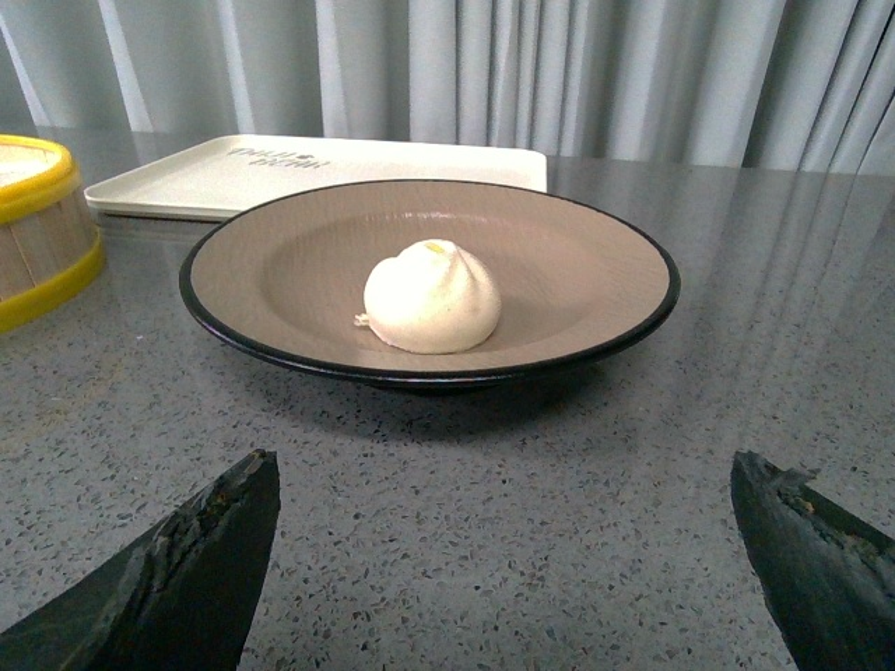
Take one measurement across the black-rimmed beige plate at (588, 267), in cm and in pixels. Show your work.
True size ~ 20.2 cm
Edges: (181, 285), (678, 285)
Size in the image = 678 - 181 = 497 px
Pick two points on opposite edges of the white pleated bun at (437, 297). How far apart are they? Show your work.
True size ~ 5.6 cm
Edges: (364, 297), (499, 297)
Size in the image = 499 - 364 = 135 px
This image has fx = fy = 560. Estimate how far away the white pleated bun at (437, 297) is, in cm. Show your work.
Depth = focal length * true size / size in the image = 560 * 5.6 / 135 = 23.2 cm
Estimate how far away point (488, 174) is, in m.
0.563
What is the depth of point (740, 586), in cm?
16.4
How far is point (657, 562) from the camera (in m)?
0.171
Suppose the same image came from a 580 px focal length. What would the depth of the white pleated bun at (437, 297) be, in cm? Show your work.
Depth = focal length * true size / size in the image = 580 * 5.6 / 135 = 24.1 cm
